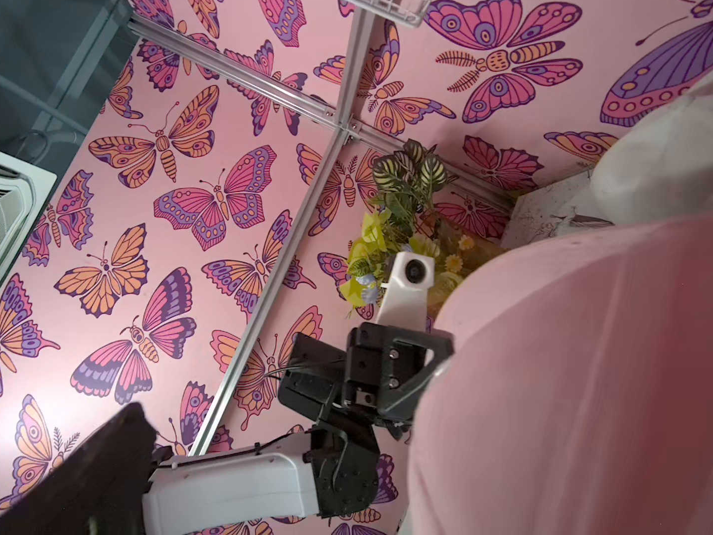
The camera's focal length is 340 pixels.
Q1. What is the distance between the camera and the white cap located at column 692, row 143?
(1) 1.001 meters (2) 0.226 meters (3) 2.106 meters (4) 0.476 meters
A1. 2

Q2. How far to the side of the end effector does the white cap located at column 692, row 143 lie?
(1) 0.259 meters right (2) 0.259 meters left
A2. 1

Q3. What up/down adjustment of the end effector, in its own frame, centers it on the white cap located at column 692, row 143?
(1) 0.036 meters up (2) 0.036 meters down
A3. 1

